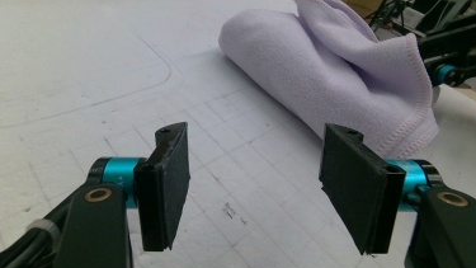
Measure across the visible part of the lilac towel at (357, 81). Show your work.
Actual size: about 17.6 cm
Opposite edges: (233, 16), (436, 122)
Size in the image = sqrt((436 - 233)^2 + (122 - 16)^2) = 229 px
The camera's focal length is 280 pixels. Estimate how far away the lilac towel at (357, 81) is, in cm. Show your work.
Depth = focal length * actual size / size in the image = 280 * 17.6 / 229 = 21.5 cm
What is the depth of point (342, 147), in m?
0.089
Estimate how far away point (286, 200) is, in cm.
16.6
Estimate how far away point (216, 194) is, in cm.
15.6
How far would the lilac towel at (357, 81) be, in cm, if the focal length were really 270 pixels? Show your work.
Depth = focal length * actual size / size in the image = 270 * 17.6 / 229 = 20.8 cm
